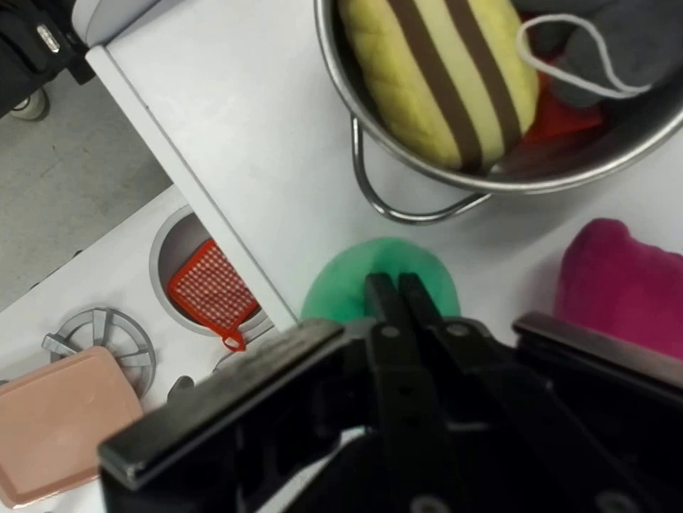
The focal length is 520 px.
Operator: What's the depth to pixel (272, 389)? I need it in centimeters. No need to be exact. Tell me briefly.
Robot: Pixel (272, 389) sits 10 cm from the camera.
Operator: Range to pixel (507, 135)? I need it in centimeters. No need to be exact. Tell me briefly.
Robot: Measured from the camera, pixel (507, 135) is 17 cm away.
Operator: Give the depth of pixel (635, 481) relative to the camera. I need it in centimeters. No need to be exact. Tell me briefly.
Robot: Pixel (635, 481) sits 8 cm from the camera.
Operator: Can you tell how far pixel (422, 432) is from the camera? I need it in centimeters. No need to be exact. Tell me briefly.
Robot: The distance between the lens and pixel (422, 432) is 9 cm.
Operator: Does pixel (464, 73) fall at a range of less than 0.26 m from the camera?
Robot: yes
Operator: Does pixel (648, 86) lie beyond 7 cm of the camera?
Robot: yes
